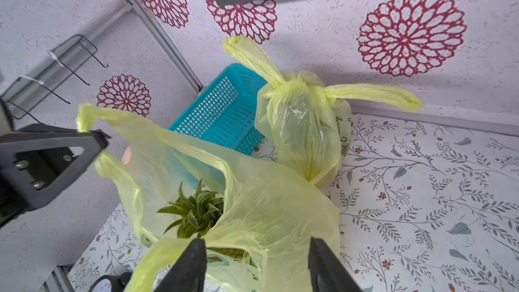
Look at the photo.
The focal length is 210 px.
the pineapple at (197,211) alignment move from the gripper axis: 3.9 inches to the left, 6.5 inches down
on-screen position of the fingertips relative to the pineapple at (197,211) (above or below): below
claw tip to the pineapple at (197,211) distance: 10.4 inches
